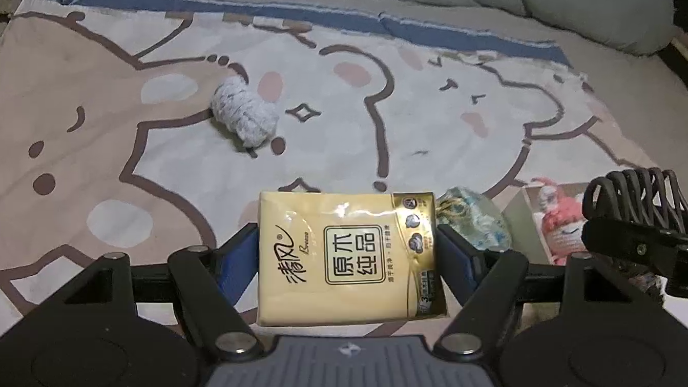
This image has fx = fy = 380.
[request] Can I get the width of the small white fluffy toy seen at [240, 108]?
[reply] about 1.7 inches
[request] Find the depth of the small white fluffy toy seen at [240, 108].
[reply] about 13.7 inches
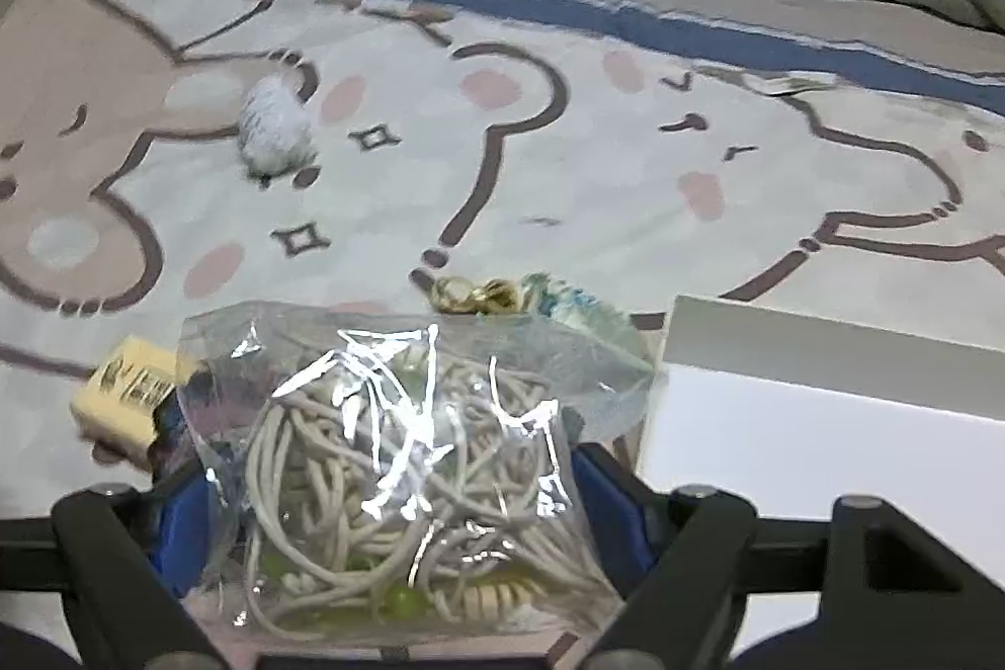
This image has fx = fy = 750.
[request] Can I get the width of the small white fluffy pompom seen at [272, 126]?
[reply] about 1.9 inches
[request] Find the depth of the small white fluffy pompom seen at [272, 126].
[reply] about 18.4 inches
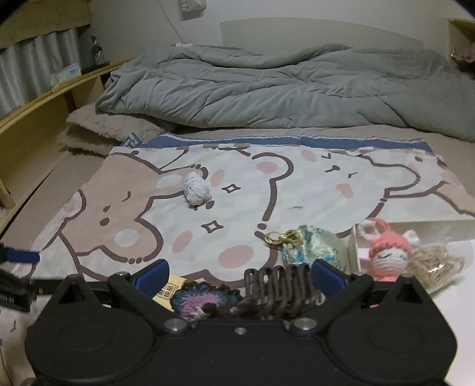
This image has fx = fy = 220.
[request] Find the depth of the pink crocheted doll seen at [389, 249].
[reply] about 8.2 inches
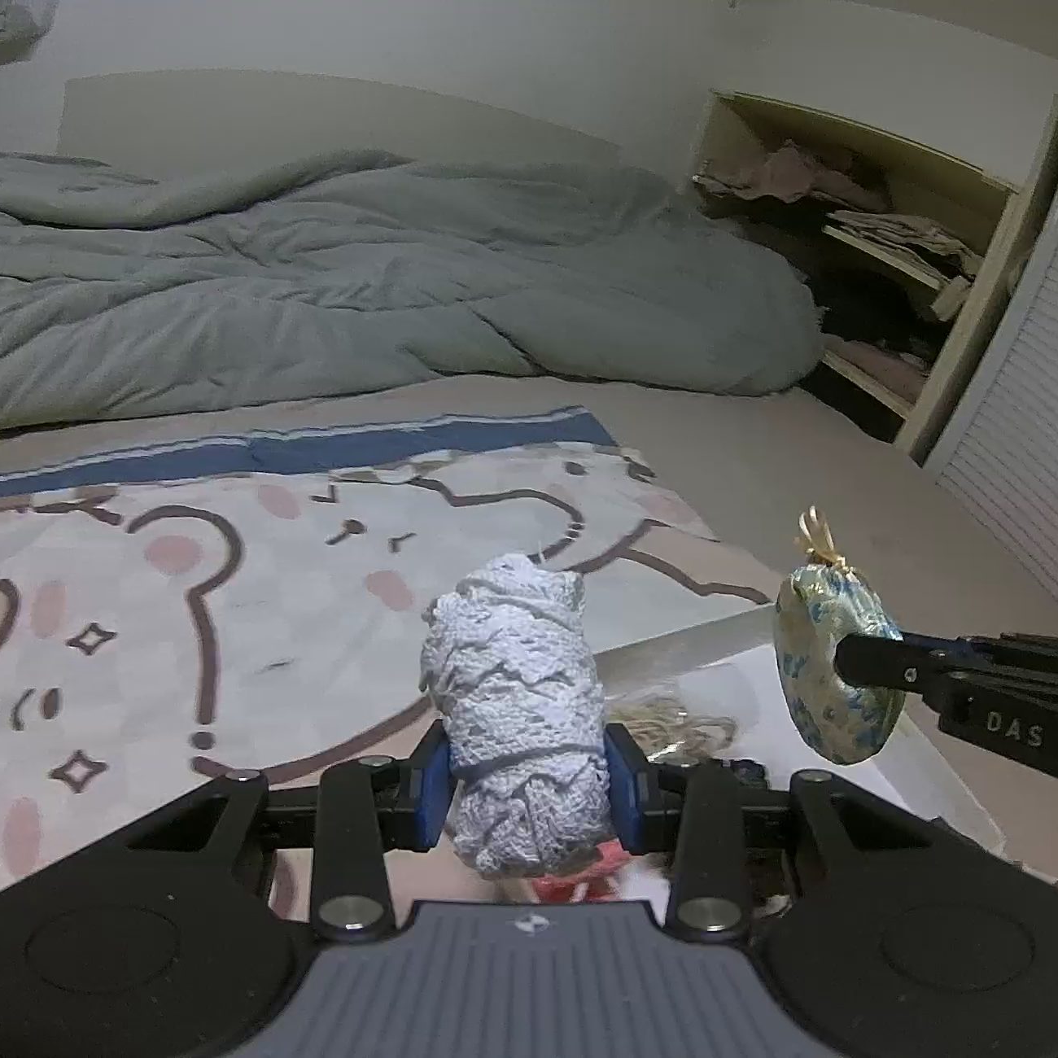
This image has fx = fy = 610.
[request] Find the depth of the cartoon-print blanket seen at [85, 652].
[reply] about 12.5 inches
